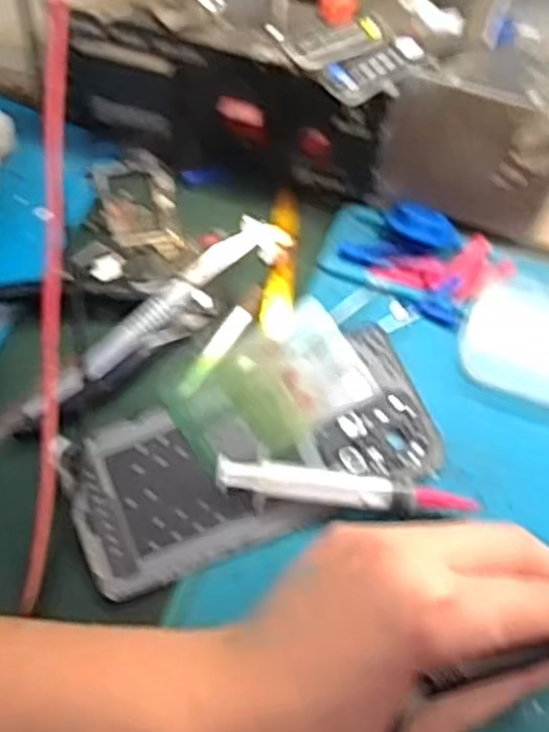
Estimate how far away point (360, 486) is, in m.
0.329
